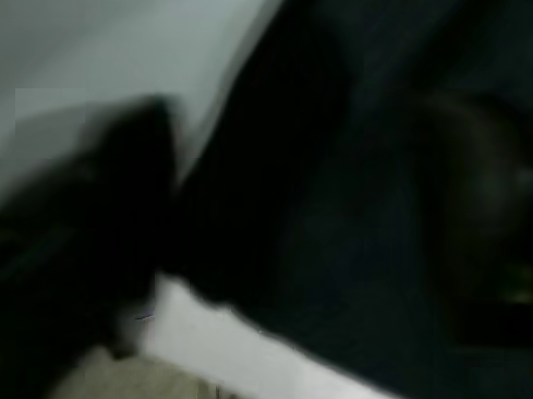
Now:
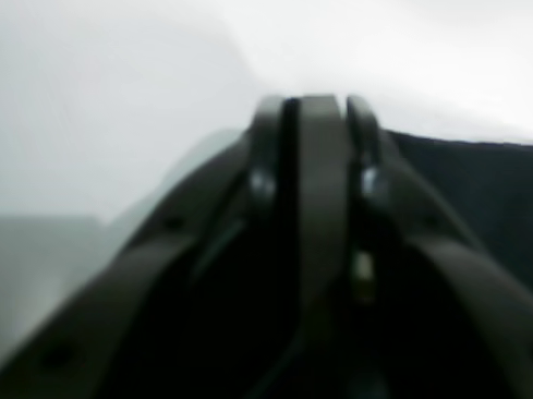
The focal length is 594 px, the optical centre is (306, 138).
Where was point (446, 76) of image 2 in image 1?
out of view
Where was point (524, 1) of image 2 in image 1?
out of view
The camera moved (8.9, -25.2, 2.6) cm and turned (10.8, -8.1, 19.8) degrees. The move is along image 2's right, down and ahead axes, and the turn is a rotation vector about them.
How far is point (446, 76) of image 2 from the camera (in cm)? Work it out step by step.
In image 1: out of view, so can't triangulate
Depth ≈ 15.1 cm
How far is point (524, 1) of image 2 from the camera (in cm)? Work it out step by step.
In image 1: out of view, so can't triangulate
Depth ≈ 15.4 cm
